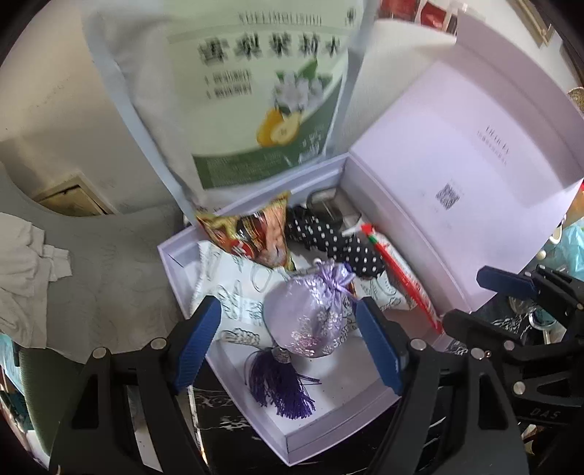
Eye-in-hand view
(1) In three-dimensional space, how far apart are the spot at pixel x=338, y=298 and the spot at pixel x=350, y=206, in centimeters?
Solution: 11.0 cm
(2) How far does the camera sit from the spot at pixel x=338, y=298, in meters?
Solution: 0.164 m
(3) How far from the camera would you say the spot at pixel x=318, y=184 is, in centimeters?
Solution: 23.5 cm
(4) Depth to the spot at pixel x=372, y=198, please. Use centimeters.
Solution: 24.1 cm
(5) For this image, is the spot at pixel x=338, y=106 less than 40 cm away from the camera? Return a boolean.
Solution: true
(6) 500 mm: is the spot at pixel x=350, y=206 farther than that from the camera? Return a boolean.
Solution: false
